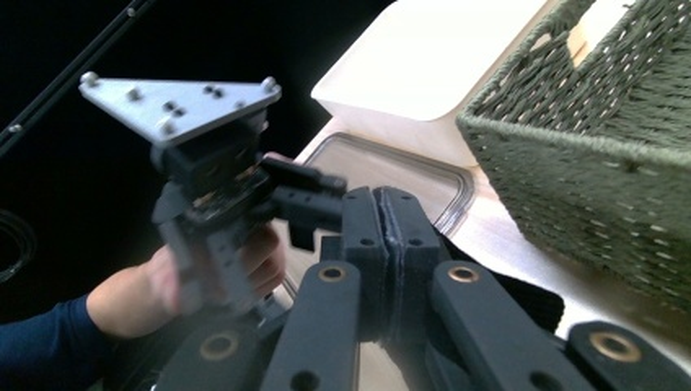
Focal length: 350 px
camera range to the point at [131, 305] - 0.369 meters
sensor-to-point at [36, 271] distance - 1.146 meters
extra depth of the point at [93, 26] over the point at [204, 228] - 0.825 meters
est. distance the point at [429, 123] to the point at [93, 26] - 1.142 meters
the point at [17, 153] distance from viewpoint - 1.022 meters
